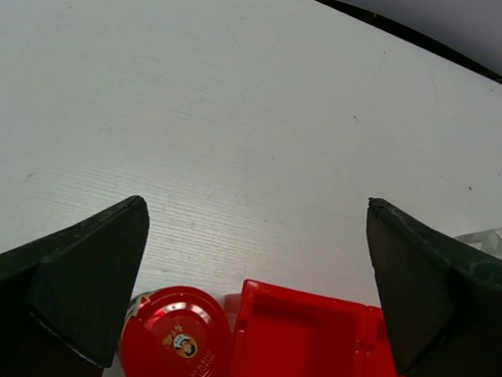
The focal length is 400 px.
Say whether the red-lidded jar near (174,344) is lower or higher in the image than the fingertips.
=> lower
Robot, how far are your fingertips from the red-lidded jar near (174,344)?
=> around 13.4cm
